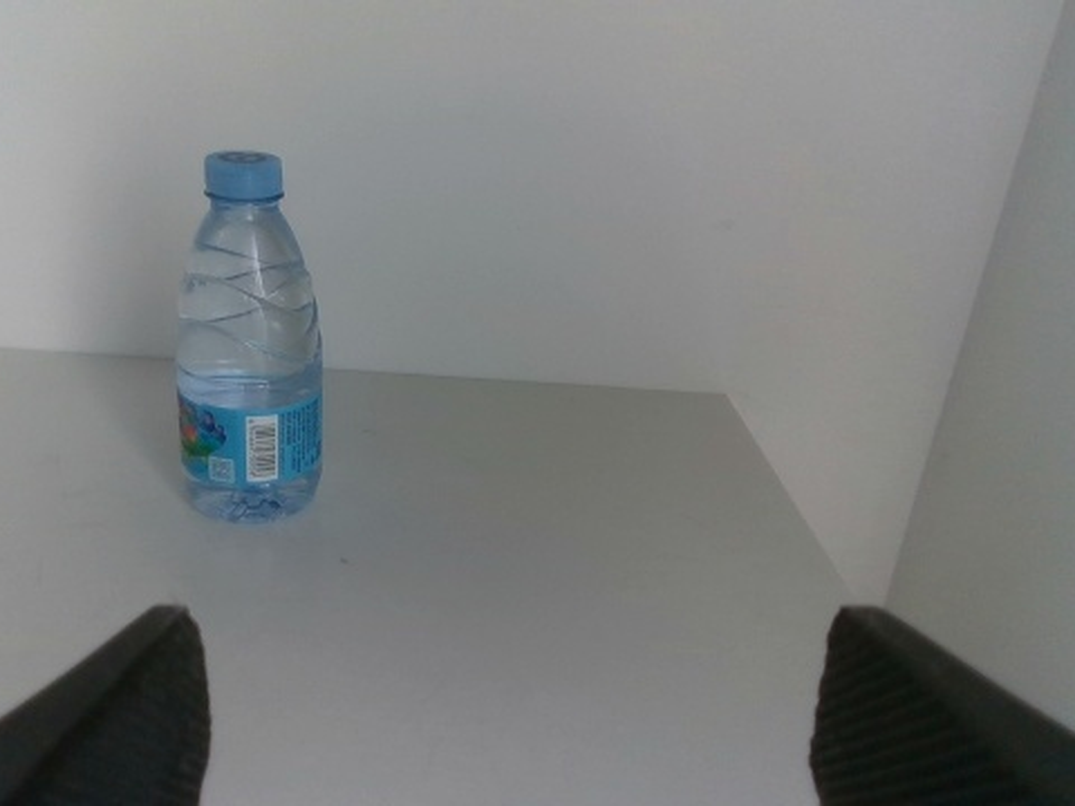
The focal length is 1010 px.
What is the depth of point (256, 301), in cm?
45.6
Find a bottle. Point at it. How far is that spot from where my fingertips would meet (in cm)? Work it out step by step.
Where the fingertips would meet: at (522, 671), depth ≈ 11.9 cm
Bottle: at (249, 339), depth ≈ 45.9 cm
Forward = object depth - fingertip depth = 45.9 - 11.9 = 34.0 cm
Right of the fingertips ≈ -10.5 cm
Down from the fingertips ≈ -6.0 cm
Distance = sqrt(forward^2 + right^2 + down^2) = sqrt(34.0^2 + (-10.5)^2 + (-6.0)^2) = 36.1 cm
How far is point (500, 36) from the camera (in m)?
0.581
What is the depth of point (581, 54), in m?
0.586
